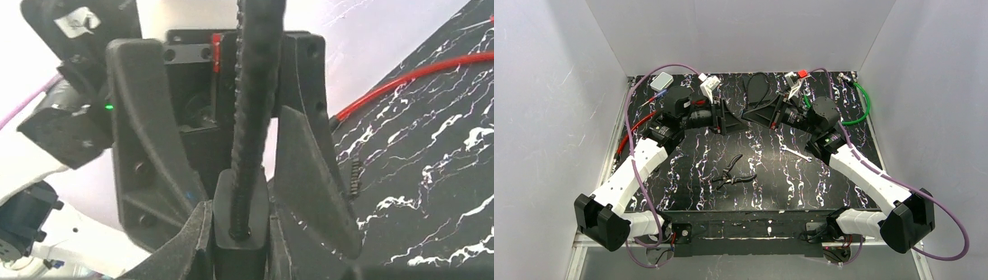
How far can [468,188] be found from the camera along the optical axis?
0.488m

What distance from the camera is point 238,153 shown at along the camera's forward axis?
0.098 m

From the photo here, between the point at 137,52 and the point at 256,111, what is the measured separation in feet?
0.331

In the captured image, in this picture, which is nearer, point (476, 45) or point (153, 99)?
point (153, 99)

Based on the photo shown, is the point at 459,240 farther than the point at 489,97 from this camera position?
No

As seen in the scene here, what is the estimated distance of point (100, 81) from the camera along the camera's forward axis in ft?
0.916

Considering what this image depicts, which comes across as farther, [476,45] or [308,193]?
[476,45]

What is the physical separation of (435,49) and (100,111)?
24.54 inches

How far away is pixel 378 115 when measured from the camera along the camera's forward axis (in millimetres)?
695

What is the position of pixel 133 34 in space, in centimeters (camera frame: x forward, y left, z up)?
(24.0, 6.9, 6.4)

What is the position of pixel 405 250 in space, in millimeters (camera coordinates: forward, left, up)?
(492, -204, -142)

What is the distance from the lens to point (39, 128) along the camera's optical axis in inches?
11.69

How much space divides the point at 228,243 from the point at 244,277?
14 mm

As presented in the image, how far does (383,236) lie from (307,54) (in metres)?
0.398

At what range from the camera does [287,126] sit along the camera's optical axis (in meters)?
0.217

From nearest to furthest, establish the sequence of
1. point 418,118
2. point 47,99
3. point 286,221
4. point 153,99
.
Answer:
point 286,221 → point 153,99 → point 47,99 → point 418,118

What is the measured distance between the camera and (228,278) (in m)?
0.123

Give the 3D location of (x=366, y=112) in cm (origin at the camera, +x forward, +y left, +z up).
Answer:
(72.4, -22.0, 5.0)

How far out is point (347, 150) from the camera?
2.282 feet

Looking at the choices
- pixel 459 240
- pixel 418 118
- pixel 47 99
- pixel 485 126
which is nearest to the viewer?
pixel 47 99

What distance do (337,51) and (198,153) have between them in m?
0.628

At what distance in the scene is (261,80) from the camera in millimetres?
78

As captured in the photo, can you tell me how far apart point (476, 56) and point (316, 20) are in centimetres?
27.9
